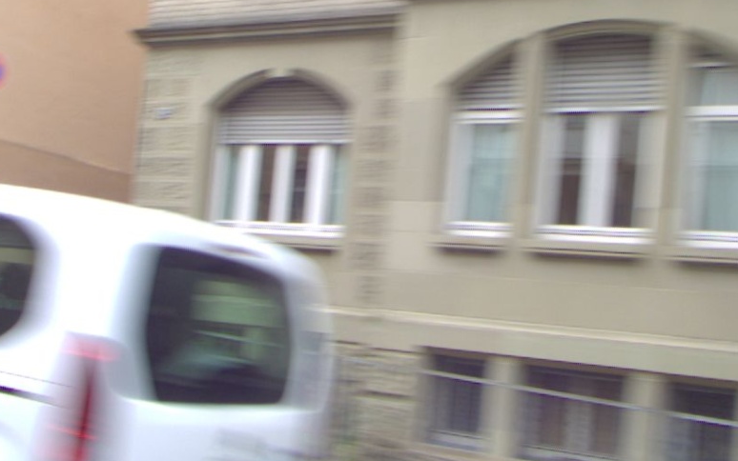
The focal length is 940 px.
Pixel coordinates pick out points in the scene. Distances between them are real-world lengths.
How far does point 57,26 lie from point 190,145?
689 centimetres

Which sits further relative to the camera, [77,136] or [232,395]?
[77,136]

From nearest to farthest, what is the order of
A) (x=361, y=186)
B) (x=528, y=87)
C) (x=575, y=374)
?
(x=575, y=374) → (x=528, y=87) → (x=361, y=186)

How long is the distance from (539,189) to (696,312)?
6.12 ft

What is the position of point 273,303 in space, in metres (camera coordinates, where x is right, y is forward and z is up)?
(-0.44, 4.32, -0.32)

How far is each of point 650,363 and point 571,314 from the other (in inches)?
33.4

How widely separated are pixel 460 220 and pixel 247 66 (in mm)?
3839

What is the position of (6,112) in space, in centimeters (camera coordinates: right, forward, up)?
(-629, 1662, 194)

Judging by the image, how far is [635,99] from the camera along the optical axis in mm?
8778

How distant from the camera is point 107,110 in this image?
18798 millimetres

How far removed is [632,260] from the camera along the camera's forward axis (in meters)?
8.32

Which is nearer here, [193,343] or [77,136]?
[193,343]

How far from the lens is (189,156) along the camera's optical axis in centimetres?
1220

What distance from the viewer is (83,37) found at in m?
18.2

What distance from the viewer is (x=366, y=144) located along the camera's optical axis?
11019 mm

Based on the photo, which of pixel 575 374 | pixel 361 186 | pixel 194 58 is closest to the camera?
pixel 575 374

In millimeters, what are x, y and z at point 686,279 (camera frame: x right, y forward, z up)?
(2775, 8132, -416)

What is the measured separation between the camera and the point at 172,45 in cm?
1247

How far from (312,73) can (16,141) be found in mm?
7694

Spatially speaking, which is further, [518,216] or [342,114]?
[342,114]

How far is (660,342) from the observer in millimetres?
8145

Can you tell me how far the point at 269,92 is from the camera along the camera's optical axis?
12.0 meters

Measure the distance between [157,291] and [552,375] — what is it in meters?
6.16
